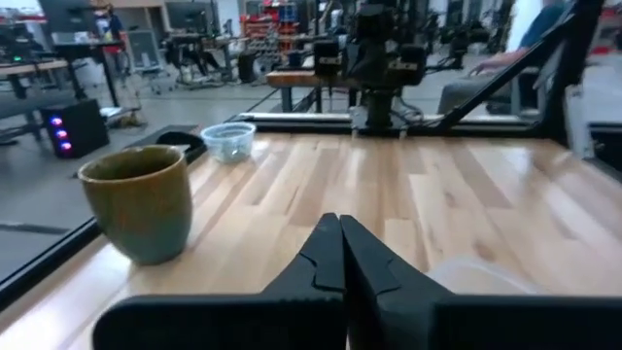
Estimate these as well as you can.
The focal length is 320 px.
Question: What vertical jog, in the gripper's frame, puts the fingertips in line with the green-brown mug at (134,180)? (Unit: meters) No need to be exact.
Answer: down 0.04 m

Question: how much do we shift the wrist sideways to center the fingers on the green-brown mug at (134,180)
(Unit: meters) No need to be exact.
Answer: left 0.17 m

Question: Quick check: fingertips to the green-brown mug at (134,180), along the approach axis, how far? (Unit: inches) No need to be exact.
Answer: 7 in

